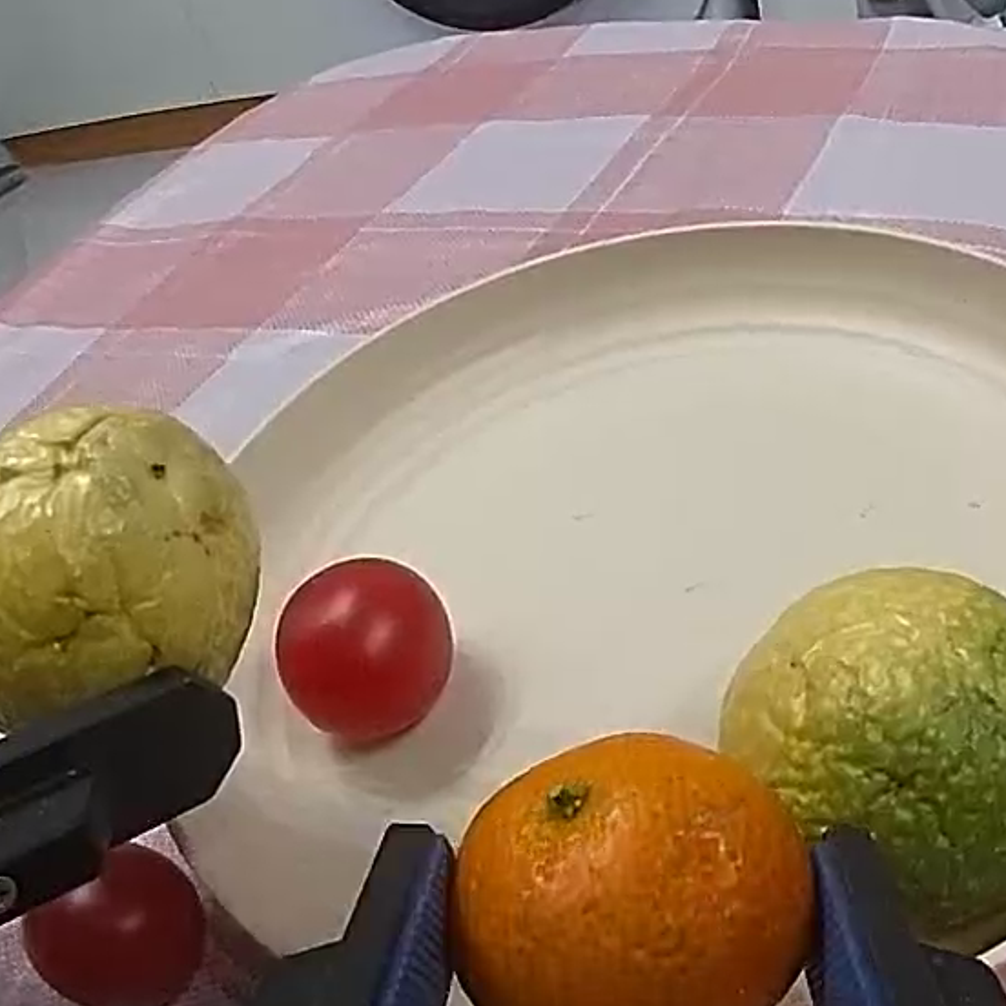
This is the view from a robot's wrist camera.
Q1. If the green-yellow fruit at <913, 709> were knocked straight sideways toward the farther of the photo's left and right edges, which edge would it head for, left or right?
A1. Left

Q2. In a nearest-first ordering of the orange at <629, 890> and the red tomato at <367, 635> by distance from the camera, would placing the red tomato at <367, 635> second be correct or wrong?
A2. Correct

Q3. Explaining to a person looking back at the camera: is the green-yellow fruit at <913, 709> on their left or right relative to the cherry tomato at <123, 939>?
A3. Left

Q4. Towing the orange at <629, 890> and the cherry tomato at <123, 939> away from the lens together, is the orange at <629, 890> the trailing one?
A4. Yes

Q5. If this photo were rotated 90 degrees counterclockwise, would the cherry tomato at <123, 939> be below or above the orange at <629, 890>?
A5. Below

